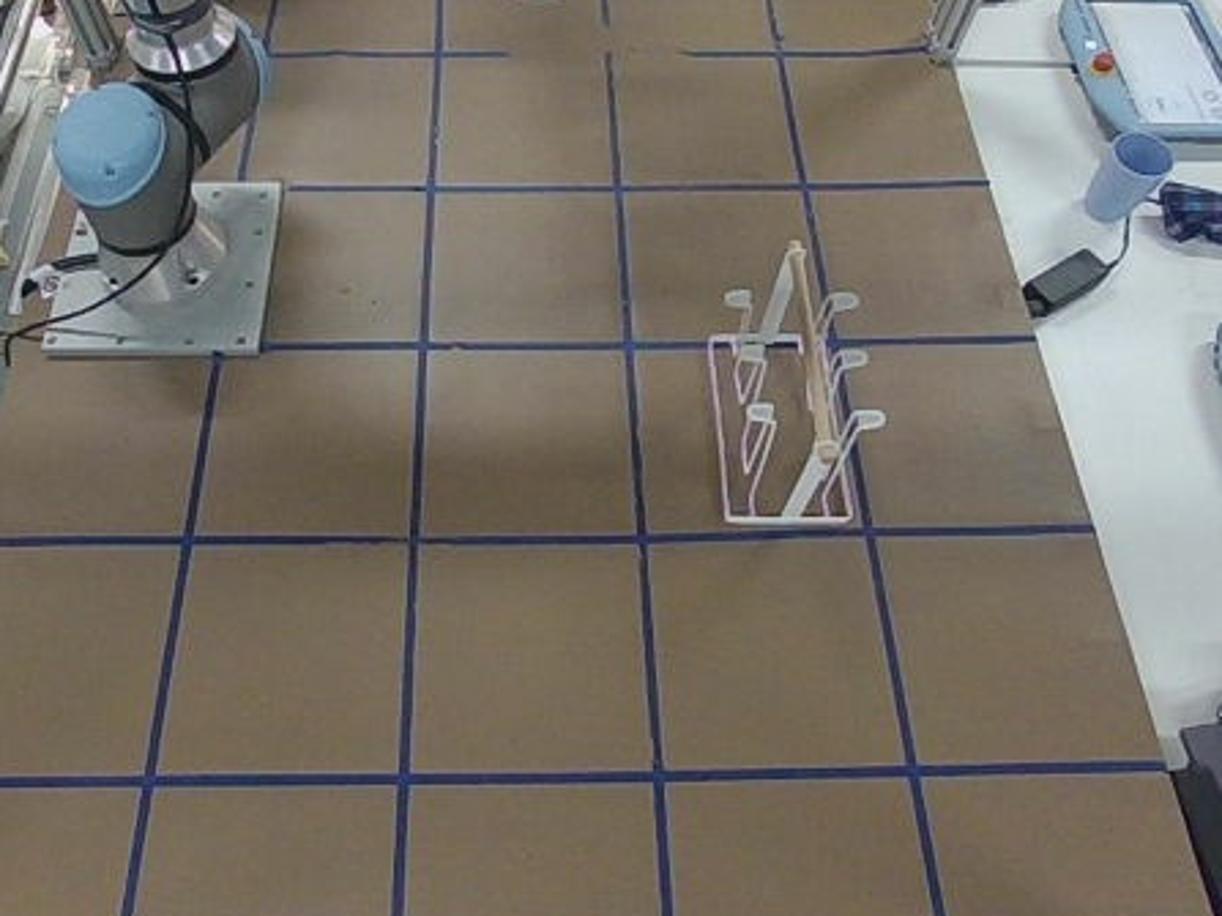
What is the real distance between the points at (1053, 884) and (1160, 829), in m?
0.116
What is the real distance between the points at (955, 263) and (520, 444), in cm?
58.4
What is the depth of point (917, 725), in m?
0.964
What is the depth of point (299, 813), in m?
0.931
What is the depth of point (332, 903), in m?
0.893
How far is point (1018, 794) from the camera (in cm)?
93.3
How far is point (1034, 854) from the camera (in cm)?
90.7
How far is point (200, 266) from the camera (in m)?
1.171
